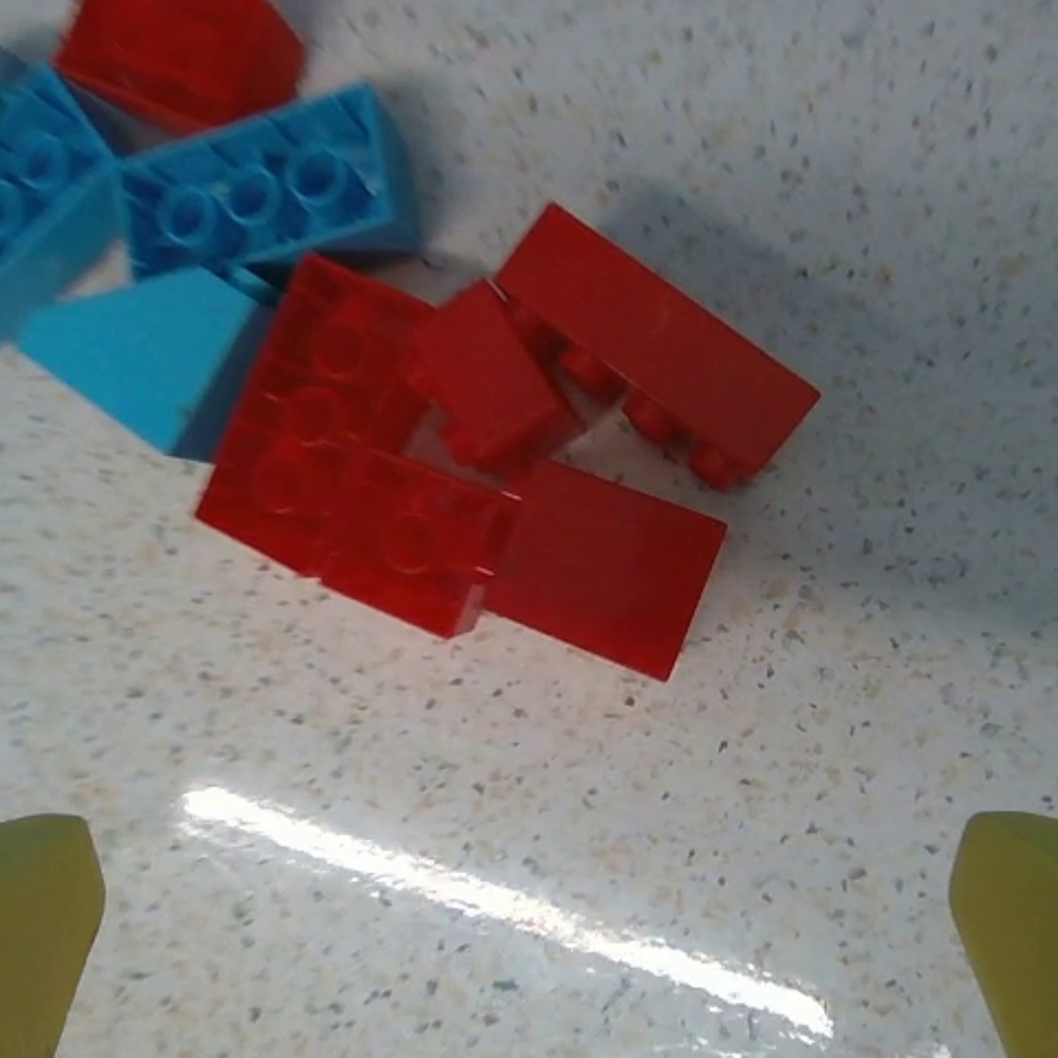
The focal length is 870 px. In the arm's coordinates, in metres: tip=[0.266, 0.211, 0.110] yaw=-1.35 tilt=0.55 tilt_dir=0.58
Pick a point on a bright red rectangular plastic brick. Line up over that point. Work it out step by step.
Bright red rectangular plastic brick: at (190, 67)
Going straight down, the gripper lands at: (617, 716)
Offset right in the picture ≈ -0.091 m
Offset up in the picture ≈ 0.147 m
Picture right, in the arm's axes = (cos(yaw), sin(yaw)) = (cos(-1.35), sin(-1.35)) = (0.219, -0.976)
Picture up, in the arm's axes = (-sin(yaw), cos(yaw)) = (0.976, 0.219)
Move = offset right × picture right + offset up × picture up = -0.091 × (0.219, -0.976) + 0.147 × (0.976, 0.219) = (0.124, 0.121) m
New position = tip + move = (0.266, 0.211) + (0.124, 0.121) = (0.390, 0.332) m
Distance to move = √(0.124² + 0.121²) = 0.173 m
Lined up before the move (within 0.02 m)? 0.173 ≥ 0.02, so no
